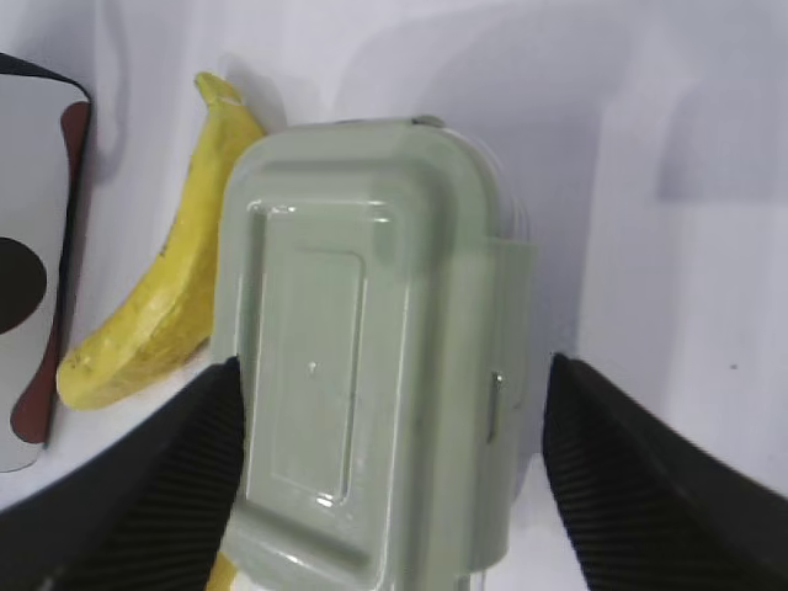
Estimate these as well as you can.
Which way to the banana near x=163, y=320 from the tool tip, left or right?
left
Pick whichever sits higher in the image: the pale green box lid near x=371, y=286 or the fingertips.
the pale green box lid near x=371, y=286
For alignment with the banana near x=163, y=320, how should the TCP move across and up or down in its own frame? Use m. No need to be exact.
left by 0.09 metres / down by 0.05 metres
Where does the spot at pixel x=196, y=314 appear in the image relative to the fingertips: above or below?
above
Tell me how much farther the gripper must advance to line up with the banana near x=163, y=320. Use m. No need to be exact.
0.13 metres
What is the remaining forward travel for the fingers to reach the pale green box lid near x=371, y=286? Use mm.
47 millimetres
